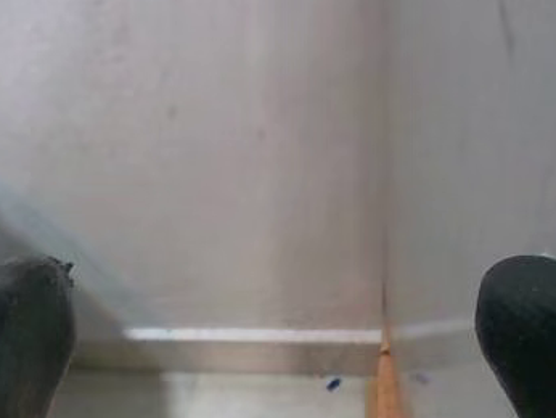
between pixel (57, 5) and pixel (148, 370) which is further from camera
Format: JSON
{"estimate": "pixel (148, 370)"}
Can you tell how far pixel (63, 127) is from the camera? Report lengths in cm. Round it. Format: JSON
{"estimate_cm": 73}
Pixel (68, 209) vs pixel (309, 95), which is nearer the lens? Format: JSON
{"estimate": "pixel (309, 95)"}
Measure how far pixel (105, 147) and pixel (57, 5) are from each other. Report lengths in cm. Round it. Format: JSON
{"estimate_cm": 17}
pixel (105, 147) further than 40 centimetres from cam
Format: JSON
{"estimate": true}
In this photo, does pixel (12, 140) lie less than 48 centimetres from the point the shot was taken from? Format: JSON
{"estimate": false}
